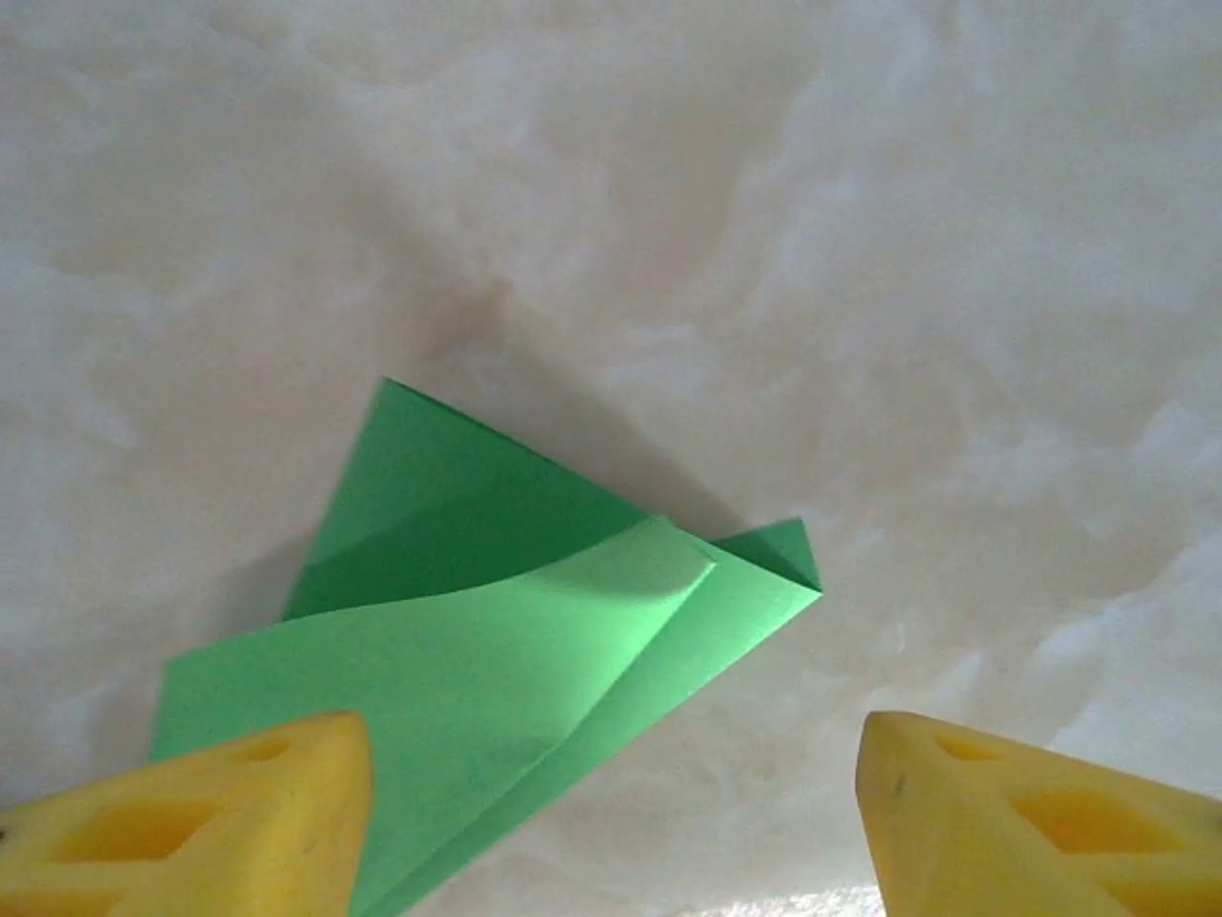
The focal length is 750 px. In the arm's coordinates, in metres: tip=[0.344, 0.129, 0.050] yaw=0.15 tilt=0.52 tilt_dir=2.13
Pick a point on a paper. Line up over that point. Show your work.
Paper: pixel (506, 616)
Spot straight below the gripper: (664, 674)
Offset right in the picture ≈ -0.024 m
Offset up in the picture ≈ 0.012 m
Picture right, in the arm's axes = (cos(yaw), sin(yaw)) = (cos(0.15), sin(0.15)) = (0.989, 0.149)
Picture up, in the arm's axes = (-sin(yaw), cos(yaw)) = (-0.149, 0.989)
Move = offset right · picture right + offset up · picture up = -0.024 · (0.989, 0.149) + 0.012 · (-0.149, 0.989) = (-0.026, 0.008) m
Target = tip + move = (0.344, 0.129) + (-0.026, 0.008) = (0.318, 0.137) m
Distance to move = √((-0.026)² + 0.008²) = 0.027 m
Lined up before moving (within 0.02 m)? 0.027 ≥ 0.02, so no
